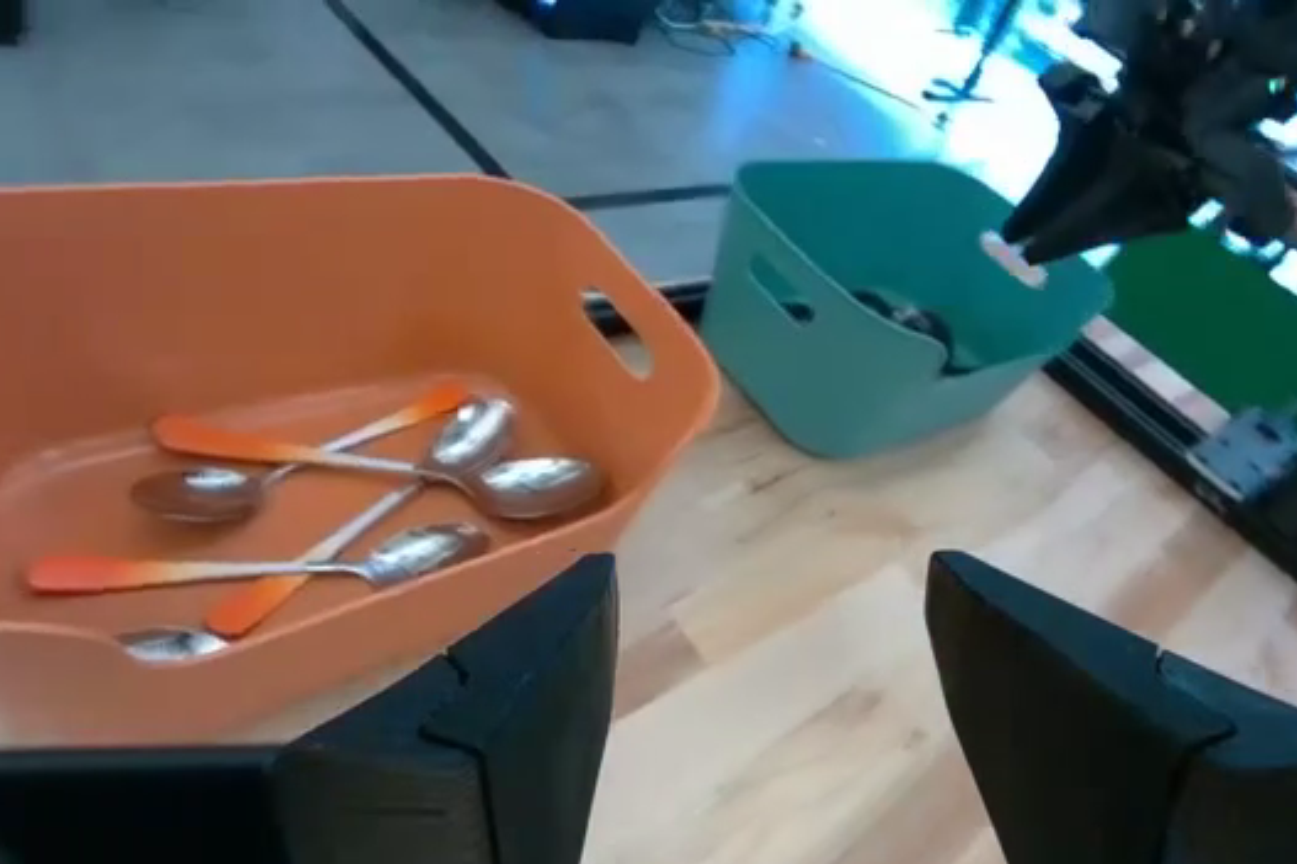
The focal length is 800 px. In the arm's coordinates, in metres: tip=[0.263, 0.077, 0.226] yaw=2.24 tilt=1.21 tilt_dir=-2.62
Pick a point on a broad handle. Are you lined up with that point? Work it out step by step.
Broad handle: at (62, 577)
Where the gripper would land if lowered straight down: below the image
Error right in the image ≈ -0.184 m
Error up in the image ≈ 0.121 m
Image right, in the arm's axes = (cos(yaw), sin(yaw)) = (cos(2.24), sin(2.24)) = (-0.620, 0.784)
Image up, in the arm's axes = (-sin(yaw), cos(yaw)) = (-0.784, -0.620)
Move = error right × image right + error up × image up = -0.184 × (-0.620, 0.784) + 0.121 × (-0.784, -0.620) = (0.019, -0.219) m
Goal = tip + move = (0.263, 0.077) + (0.019, -0.219) = (0.282, -0.142) m
Distance to move = √(0.019² + (-0.219)²) = 0.220 m
Lined up (within 0.02 m)? 0.220 ≥ 0.02, so no
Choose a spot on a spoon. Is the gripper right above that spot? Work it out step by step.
Spoon: at (424, 550)
Where the gripper would land if lowered straight down: below the image
Error right in the image ≈ -0.059 m
Error up in the image ≈ 0.162 m
Image right, in the arm's axes = (cos(yaw), sin(yaw)) = (cos(2.24), sin(2.24)) = (-0.620, 0.784)
Image up, in the arm's axes = (-sin(yaw), cos(yaw)) = (-0.784, -0.620)
Move = error right × image right + error up × image up = -0.059 × (-0.620, 0.784) + 0.162 × (-0.784, -0.620) = (-0.090, -0.147) m
Goal = tip + move = (0.263, 0.077) + (-0.090, -0.147) = (0.173, -0.070) m
Distance to move = √((-0.090)² + (-0.147)²) = 0.172 m
Lined up (within 0.02 m)? 0.172 ≥ 0.02, so no
